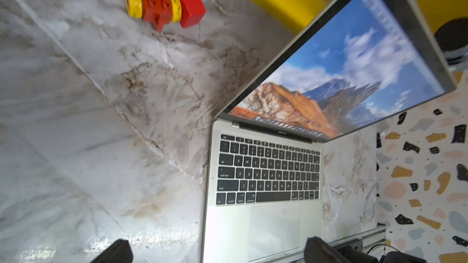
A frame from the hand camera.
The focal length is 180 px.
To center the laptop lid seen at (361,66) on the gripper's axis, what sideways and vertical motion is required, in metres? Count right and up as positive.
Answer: (0.156, 0.072)
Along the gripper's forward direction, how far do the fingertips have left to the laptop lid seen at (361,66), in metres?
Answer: 0.149
